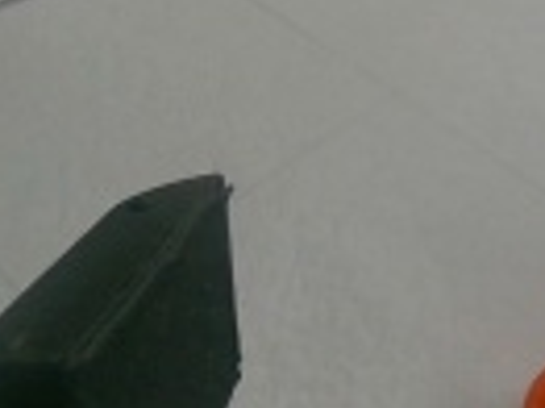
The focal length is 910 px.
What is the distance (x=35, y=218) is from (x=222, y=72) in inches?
2.22

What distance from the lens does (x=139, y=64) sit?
23.1cm

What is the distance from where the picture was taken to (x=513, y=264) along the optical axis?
0.178 metres

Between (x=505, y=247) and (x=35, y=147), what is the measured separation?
0.106 metres

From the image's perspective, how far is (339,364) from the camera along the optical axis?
16.7 cm

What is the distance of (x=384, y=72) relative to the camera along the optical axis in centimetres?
22.1

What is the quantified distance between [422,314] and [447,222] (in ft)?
0.078

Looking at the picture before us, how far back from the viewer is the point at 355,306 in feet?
0.575

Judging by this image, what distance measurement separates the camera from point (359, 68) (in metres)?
0.223

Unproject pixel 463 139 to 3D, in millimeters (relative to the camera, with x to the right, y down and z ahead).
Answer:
(44, -15, 203)

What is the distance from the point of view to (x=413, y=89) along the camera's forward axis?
0.216 meters

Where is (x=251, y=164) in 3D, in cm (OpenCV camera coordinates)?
(-0.4, -0.9, 20.4)

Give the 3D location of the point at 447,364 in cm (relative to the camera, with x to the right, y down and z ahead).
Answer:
(3.2, 3.0, 16.4)

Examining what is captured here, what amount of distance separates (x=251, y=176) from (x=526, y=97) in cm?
6.8

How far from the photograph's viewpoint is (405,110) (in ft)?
0.692

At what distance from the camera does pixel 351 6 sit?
240mm
